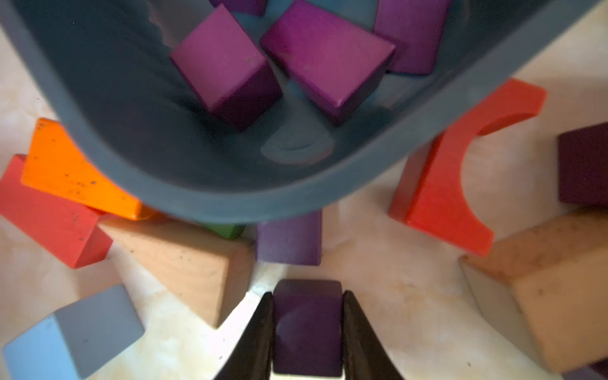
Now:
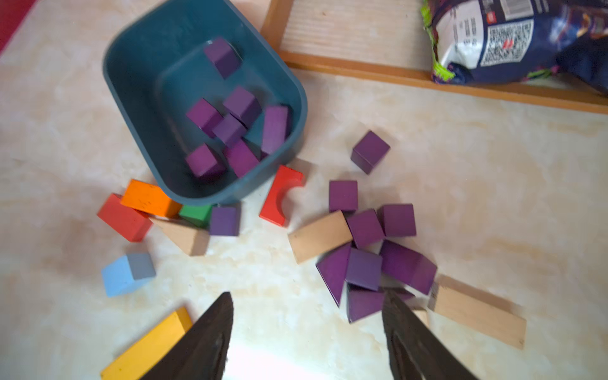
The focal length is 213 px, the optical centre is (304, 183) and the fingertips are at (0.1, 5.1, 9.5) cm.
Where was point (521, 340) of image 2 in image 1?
out of view
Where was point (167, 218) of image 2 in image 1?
[143, 219]
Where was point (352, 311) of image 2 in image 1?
out of view
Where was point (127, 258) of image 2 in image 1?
[58, 328]
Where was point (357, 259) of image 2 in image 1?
out of view
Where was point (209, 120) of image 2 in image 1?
out of view
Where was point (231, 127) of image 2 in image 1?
out of view
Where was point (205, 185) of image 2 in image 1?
[231, 135]
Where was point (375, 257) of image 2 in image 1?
out of view
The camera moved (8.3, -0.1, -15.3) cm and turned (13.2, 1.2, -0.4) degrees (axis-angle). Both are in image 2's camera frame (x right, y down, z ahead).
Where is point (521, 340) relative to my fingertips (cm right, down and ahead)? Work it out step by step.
Match in image 1: out of view, so can't triangulate
Depth ≈ 18.7 cm
Right of the camera ≈ 19.0 cm
Down from the camera ≈ 12.9 cm
Offset = (right, down, depth) - fingertips = (19.0, 12.9, 18.7) - (0.1, 5.1, 9.5) = (18.9, 7.8, 9.2) cm
Between the fingers? no
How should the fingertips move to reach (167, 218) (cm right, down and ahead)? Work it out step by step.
Match in image 1: (143, 219)
Lens distortion: small
With the camera's turn undone = (143, 219) rotated by (-13.2, -1.2, 0.4) degrees = (124, 272)
Shift in y = 272 - 218 = 54 px
Pixels from centre = 272 - 183 = 89 px
Depth = (focal length * move down - pixels from centre * move ahead) / shift = (213 * (-0.1) - 89 * (-15.3)) / 54 = (-21.3 - (-1361.7)) / 54 = 1340.4 / 54 = 24.8 cm
Right of the camera ≈ -16.1 cm
Down from the camera ≈ 3.8 cm
Offset = (right, down, depth) - fingertips = (-16.1, 3.8, 24.8) - (0.1, 5.1, 9.5) = (-16.2, -1.3, 15.3) cm
Between the fingers? no
